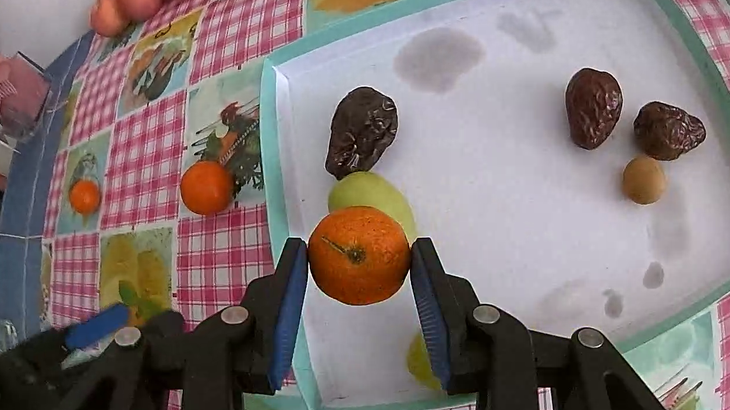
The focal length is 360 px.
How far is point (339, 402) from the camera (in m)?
0.172
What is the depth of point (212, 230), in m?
0.250
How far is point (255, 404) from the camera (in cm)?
18.9
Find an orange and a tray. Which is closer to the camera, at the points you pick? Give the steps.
Orange: at (358, 249), depth ≈ 11.0 cm
Tray: at (526, 214), depth ≈ 18.0 cm
Comparison: 11.0 < 18.0
Closer: orange
